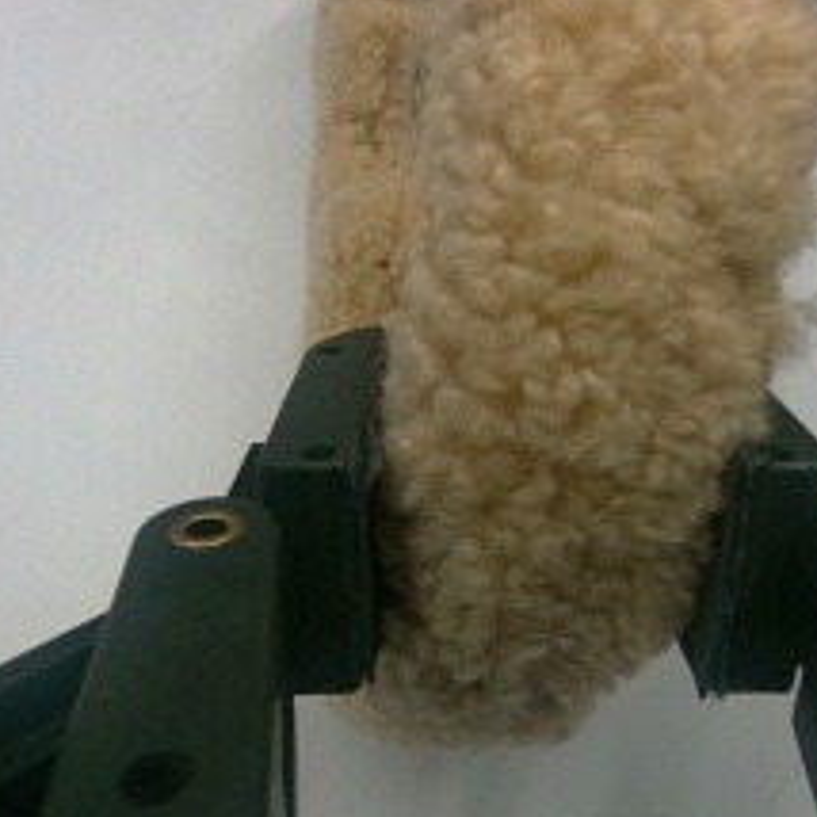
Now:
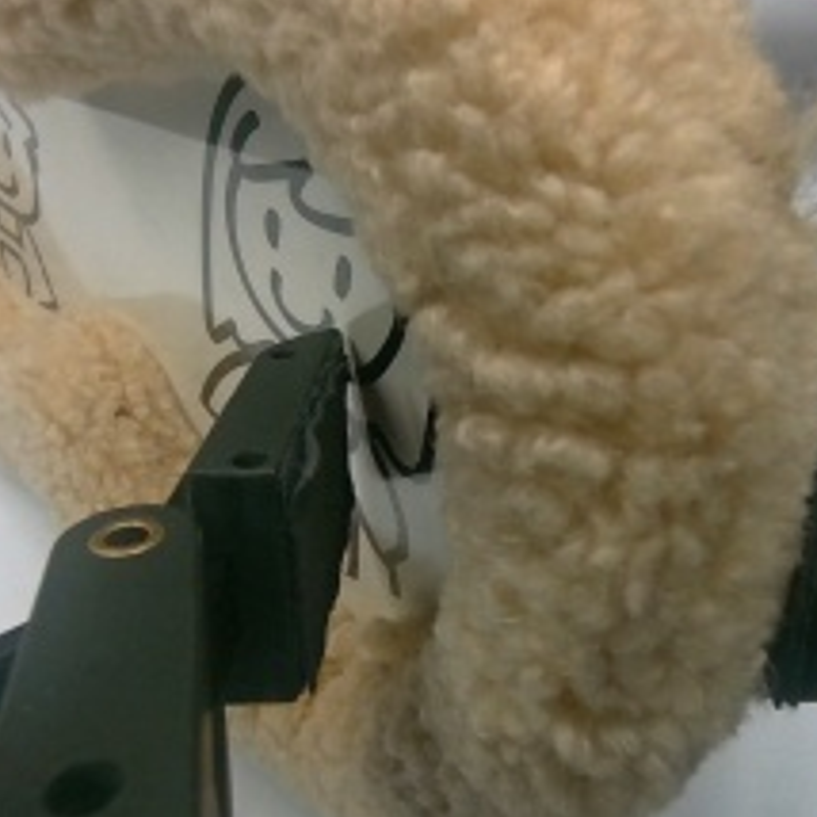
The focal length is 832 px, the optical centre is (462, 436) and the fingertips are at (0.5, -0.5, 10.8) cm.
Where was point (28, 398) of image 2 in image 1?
[331, 220]
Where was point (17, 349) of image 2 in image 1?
[352, 185]
